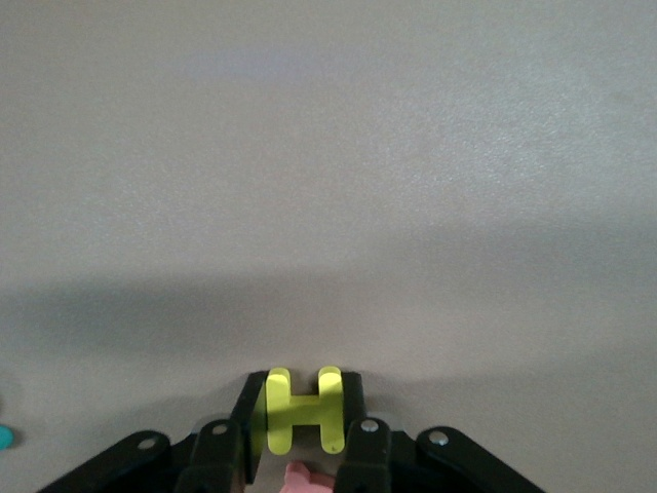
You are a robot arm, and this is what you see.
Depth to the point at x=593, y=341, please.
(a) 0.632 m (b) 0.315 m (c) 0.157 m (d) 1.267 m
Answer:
(c)
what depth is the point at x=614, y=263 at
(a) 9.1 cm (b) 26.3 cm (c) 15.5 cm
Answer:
(c)
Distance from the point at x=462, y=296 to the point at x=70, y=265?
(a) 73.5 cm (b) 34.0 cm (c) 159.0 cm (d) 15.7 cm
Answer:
(d)
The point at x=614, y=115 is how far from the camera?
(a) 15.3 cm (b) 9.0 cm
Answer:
(a)
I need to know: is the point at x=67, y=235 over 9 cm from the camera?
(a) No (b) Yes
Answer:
(b)
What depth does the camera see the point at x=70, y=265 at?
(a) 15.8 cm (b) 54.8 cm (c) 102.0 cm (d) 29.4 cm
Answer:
(a)
